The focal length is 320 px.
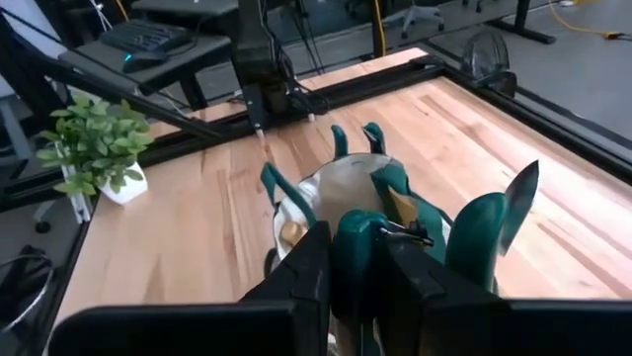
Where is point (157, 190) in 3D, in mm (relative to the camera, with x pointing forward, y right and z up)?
(549, -285, -20)

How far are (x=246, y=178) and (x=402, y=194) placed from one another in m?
0.337

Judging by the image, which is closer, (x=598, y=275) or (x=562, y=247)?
(x=598, y=275)

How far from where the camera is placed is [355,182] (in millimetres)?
299

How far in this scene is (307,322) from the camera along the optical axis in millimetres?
44

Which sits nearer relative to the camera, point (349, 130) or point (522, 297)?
point (522, 297)

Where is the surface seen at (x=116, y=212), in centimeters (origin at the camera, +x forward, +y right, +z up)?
(52.2, -34.0, -5.5)

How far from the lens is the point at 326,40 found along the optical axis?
3612 mm

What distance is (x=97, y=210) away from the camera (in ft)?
1.755

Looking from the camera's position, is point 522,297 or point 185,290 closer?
point 522,297

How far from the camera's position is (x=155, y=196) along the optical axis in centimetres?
53.8

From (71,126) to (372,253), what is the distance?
552mm

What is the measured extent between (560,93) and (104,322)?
8.567ft

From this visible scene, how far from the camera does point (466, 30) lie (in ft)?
10.339

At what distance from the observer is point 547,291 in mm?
318

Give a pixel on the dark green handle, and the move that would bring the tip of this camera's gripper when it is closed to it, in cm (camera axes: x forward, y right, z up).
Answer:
[359, 229], offset (-2.6, -0.1, 0.5)

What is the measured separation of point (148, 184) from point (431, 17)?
363.7cm

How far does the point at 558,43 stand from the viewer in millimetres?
2590
